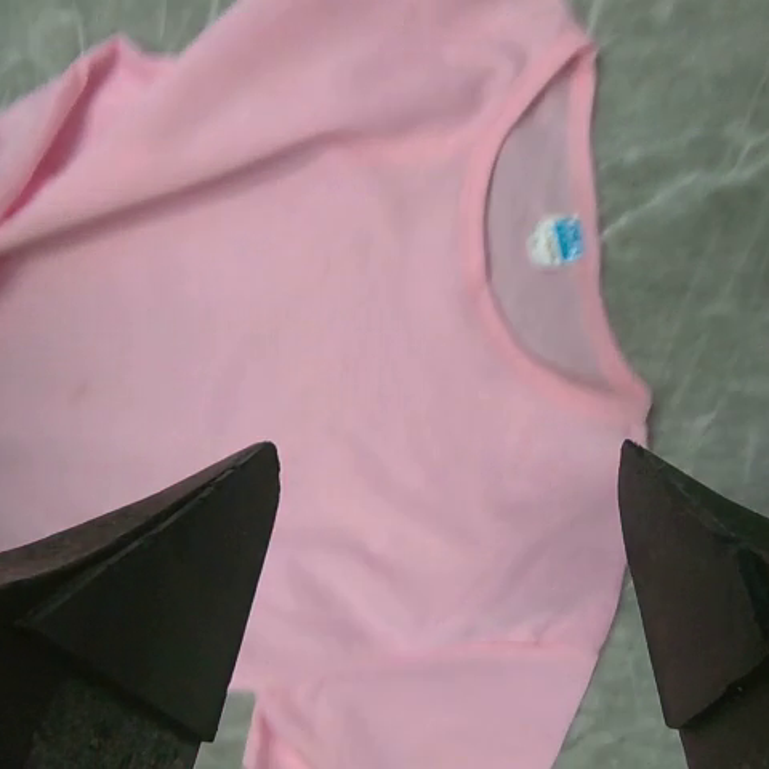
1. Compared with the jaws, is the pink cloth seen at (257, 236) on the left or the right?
Left
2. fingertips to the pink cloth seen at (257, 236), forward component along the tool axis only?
~194 millimeters
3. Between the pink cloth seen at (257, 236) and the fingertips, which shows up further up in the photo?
The pink cloth seen at (257, 236)
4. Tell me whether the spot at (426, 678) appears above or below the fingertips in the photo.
Below
